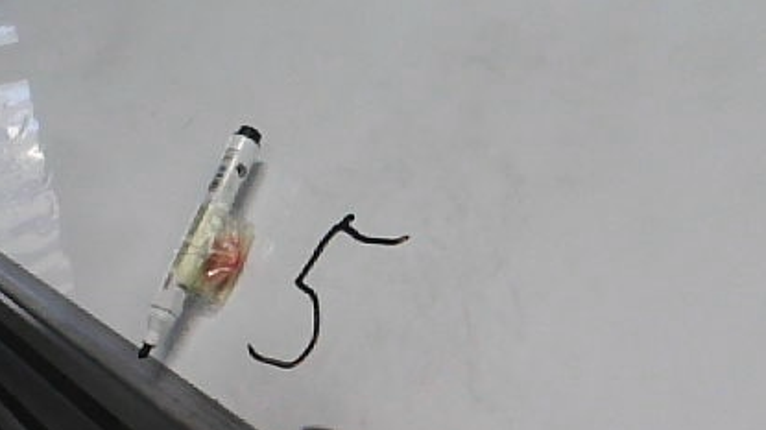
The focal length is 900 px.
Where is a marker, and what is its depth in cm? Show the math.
Location: (240, 155)
Opposite edges: (141, 357), (253, 128)
Apparent size = √((253 - 141)² + (357 - 128)²) = 255 px
True size ≈ 13.5 cm
Distance from the camera = focal length · true size / apparent size = 900 · 13.5 / 255 = 47.6 cm
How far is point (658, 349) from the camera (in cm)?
31.3
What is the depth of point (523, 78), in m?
0.406
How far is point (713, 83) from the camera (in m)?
0.347
